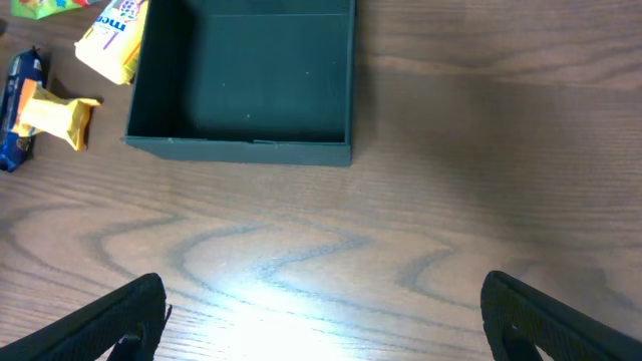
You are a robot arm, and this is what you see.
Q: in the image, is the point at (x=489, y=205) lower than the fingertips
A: No.
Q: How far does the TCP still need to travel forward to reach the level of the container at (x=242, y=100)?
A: Roughly 0.293 m.
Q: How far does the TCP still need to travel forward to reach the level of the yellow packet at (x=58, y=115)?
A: Roughly 0.270 m.
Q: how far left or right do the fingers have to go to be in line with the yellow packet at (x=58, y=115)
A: About 0.281 m left.
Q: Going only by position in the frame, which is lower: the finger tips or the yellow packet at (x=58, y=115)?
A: In the frame, the finger tips appear lower than the yellow packet at (x=58, y=115).
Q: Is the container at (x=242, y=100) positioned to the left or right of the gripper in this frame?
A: From what I can see, left.
